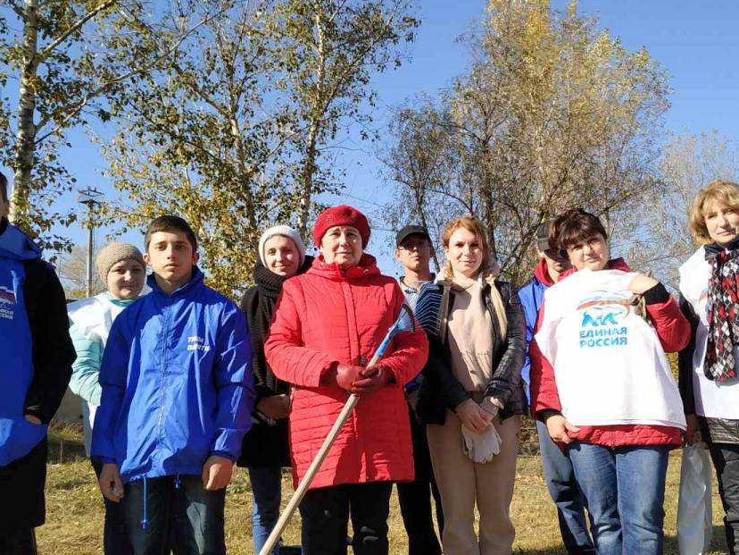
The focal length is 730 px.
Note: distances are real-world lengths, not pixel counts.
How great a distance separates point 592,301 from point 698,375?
0.68 m

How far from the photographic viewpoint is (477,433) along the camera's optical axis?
3696mm

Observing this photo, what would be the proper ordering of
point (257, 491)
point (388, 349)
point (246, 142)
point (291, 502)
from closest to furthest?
point (291, 502) → point (388, 349) → point (257, 491) → point (246, 142)

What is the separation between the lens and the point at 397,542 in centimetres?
585

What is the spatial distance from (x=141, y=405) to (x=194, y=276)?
0.70 metres

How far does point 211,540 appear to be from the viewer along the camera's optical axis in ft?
11.2

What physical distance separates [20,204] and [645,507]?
9.73 meters

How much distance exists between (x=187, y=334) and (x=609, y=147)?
17027 millimetres

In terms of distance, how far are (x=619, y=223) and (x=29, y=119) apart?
49.3 ft

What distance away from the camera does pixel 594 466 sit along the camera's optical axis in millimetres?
3593

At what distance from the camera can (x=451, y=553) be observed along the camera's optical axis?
3720 millimetres

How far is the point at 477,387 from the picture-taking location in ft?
12.5

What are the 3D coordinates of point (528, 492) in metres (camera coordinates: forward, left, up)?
(8.17, -1.82, -2.46)

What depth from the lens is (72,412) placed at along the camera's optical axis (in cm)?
2075

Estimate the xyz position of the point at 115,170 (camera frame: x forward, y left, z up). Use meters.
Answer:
(13.04, 4.30, 1.81)

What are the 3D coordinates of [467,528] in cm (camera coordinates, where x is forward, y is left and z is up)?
(374, -51, -131)

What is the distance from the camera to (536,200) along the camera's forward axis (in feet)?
59.1

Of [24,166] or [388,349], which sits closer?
[388,349]

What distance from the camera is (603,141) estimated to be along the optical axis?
18.5 meters

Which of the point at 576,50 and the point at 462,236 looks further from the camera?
the point at 576,50

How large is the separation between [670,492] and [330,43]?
11225 mm

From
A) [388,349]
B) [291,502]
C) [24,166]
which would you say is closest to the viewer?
[291,502]
